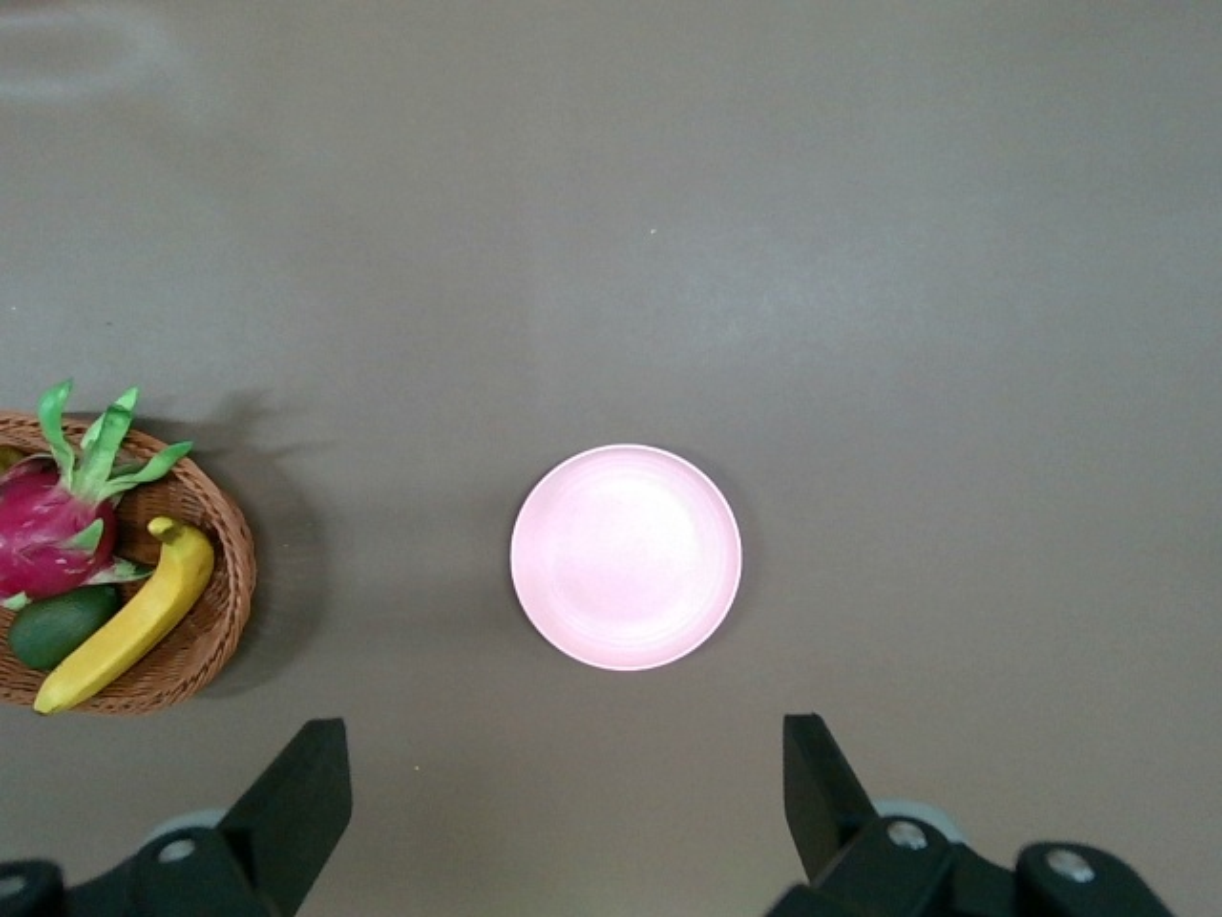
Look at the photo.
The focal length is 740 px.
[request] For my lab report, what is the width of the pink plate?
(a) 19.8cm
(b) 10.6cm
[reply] a
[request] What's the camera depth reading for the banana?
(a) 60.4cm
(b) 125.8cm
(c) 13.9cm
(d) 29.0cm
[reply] a
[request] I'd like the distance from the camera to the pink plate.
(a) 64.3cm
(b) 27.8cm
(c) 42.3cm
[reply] a
